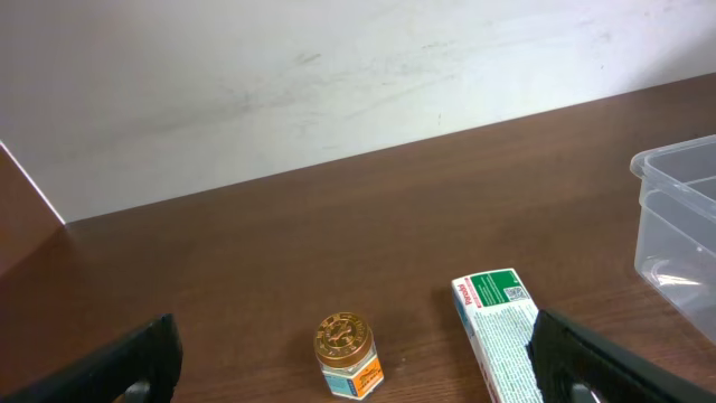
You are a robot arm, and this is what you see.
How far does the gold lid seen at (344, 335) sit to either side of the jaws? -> 1.0 cm to the left
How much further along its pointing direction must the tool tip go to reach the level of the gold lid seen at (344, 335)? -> 10.7 cm
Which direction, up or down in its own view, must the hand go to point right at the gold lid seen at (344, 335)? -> down
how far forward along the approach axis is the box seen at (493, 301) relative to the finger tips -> 13.7 cm
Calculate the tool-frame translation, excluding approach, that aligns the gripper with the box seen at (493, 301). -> 10.0 cm to the right; 11.0 cm down
